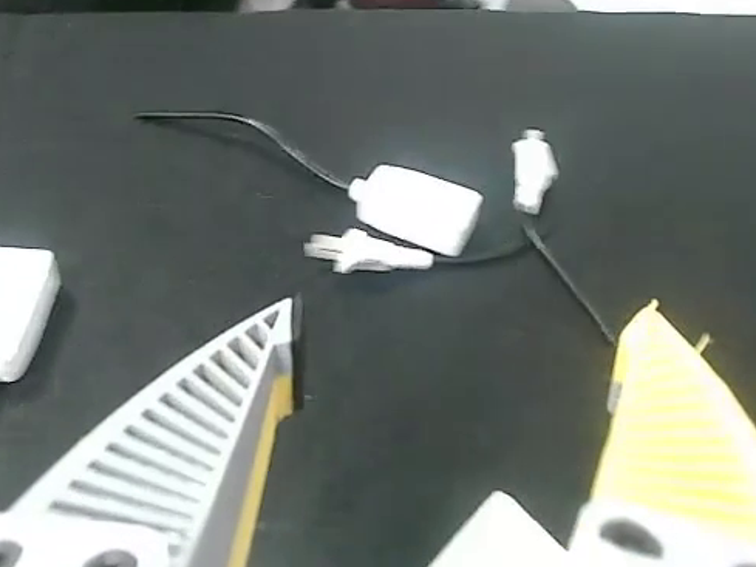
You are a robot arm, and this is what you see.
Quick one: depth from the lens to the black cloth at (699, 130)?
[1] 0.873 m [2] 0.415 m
2
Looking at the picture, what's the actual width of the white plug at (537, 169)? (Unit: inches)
0.8 in
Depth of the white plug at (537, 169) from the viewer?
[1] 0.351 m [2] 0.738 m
1
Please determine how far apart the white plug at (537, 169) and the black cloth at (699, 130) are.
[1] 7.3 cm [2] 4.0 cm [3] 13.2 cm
3
